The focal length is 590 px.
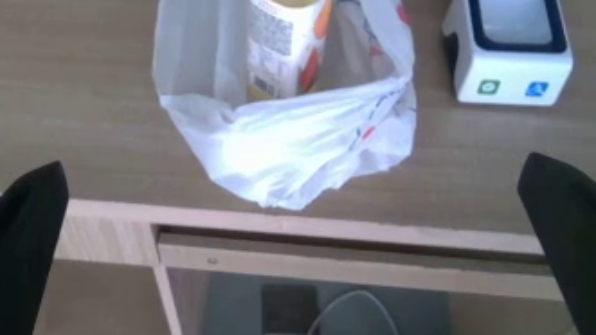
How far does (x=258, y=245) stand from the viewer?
56.9 centimetres

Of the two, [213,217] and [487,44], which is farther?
[487,44]

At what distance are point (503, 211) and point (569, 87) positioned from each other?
0.171 meters

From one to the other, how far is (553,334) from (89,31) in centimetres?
65.0

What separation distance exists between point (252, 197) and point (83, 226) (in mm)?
178

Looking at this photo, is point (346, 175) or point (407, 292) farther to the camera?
point (407, 292)

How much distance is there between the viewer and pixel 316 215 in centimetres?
48.7

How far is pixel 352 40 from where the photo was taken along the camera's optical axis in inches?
22.67

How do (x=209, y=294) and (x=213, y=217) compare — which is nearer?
(x=213, y=217)

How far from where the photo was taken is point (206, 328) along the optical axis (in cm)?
110.8

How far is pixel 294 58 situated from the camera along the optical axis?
0.502 meters

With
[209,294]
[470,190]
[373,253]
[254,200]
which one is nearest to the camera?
[254,200]

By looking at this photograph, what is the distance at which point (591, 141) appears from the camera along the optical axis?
56.7cm

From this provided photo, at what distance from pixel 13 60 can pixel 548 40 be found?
0.488 m

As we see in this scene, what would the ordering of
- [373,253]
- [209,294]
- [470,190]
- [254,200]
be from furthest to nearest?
[209,294] > [373,253] > [470,190] > [254,200]

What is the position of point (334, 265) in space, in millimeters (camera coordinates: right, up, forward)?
(32, -95, 584)

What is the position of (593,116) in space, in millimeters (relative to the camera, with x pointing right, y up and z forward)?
(265, 45, 587)

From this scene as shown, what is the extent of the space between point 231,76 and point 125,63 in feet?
0.383

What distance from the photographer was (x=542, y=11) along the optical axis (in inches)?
22.64

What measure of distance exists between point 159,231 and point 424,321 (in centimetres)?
74.4

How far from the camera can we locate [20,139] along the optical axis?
50.7 centimetres

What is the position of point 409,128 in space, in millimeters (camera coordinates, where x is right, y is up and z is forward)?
(84, 29, 482)

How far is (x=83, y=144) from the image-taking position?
51.1 centimetres
